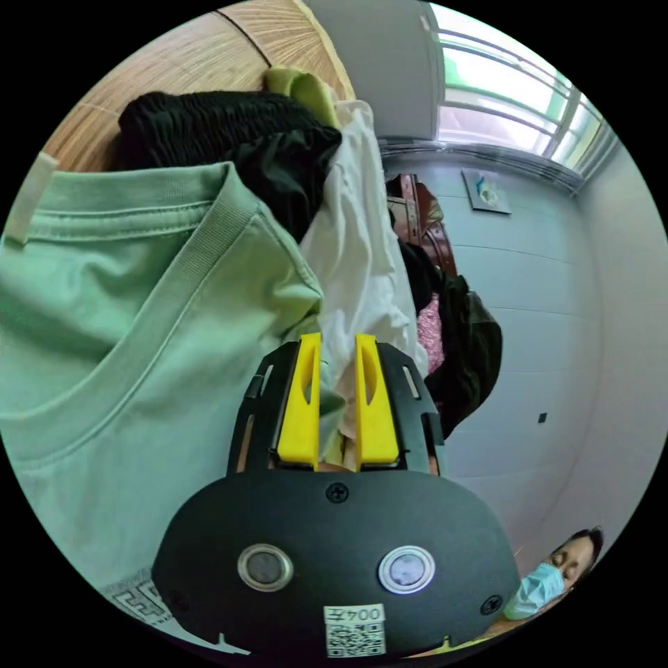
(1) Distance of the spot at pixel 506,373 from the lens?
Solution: 4.3 ft or so.
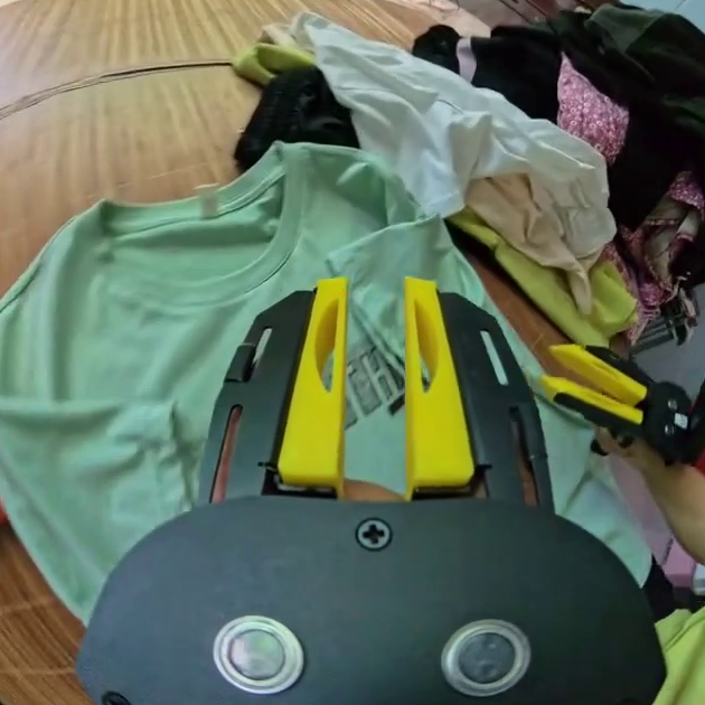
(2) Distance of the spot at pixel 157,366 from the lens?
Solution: 0.6 ft or so.
